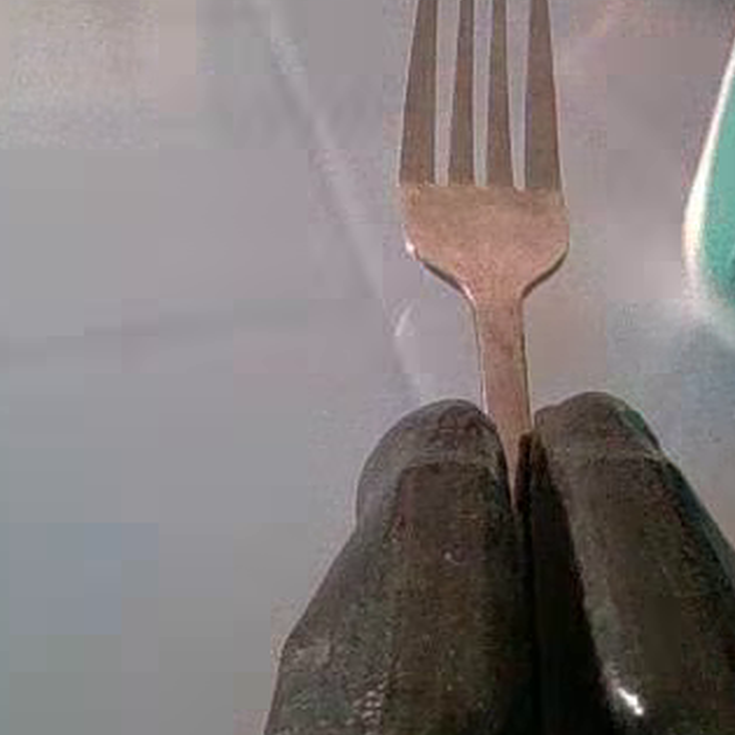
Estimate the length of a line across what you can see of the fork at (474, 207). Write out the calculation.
Physical size ≈ 2.3 cm
Edge pixels: (404, 214), (562, 200)
Size in pixels = sqrt((562 - 404)^2 + (214 - 200)^2) = 159 px
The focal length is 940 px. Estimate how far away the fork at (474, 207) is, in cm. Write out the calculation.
Distance = focal length * physical size / size in pixels = 940 * 2.3 / 159 = 13.6 cm
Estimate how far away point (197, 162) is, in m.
0.266
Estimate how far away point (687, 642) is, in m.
0.060
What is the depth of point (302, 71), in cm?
33.9
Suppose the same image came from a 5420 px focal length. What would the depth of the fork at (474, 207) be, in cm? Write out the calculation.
Distance = focal length * physical size / size in pixels = 5420 * 2.3 / 159 = 78.4 cm
